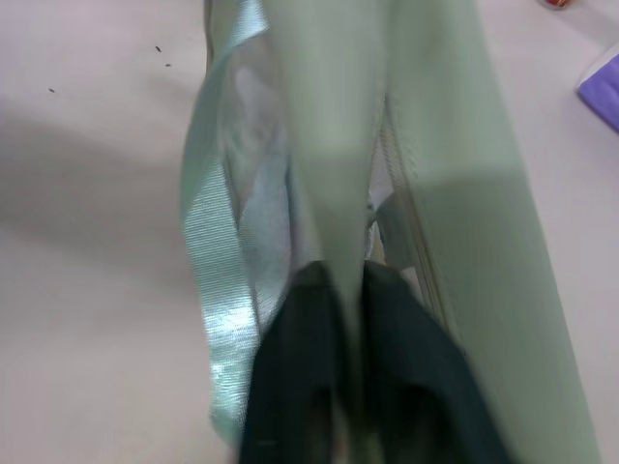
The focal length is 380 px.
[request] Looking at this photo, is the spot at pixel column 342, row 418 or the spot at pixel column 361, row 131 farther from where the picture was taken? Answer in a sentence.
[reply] It would be the spot at pixel column 361, row 131.
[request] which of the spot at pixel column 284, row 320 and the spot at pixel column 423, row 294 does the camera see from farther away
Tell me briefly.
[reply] The spot at pixel column 423, row 294, by depth.
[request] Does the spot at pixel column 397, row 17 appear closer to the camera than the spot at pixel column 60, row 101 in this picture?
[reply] yep
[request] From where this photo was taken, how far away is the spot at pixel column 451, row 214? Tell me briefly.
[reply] Approximately 0.099 m.
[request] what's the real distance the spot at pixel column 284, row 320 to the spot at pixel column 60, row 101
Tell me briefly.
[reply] Around 0.267 m.
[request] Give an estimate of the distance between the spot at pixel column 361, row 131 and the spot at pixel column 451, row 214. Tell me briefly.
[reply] Around 0.032 m.
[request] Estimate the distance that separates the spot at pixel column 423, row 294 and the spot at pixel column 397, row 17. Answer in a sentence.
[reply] My estimate is 0.074 m.
